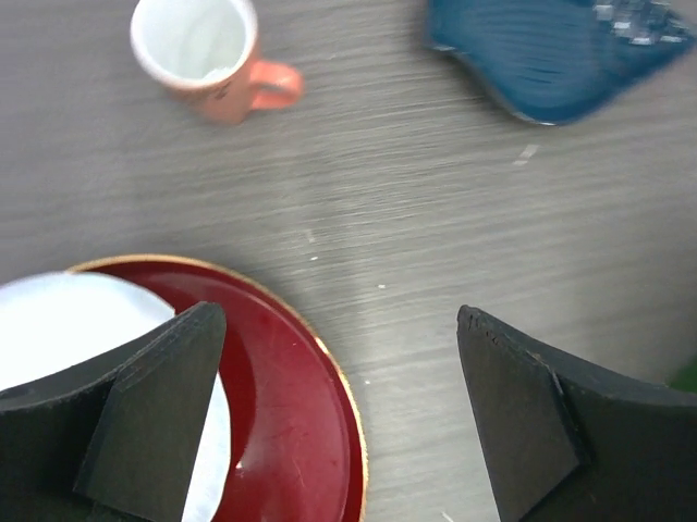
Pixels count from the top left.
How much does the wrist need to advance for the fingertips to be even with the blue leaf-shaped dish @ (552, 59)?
25.8 cm
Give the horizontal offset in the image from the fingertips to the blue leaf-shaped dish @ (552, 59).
16.8 cm to the right
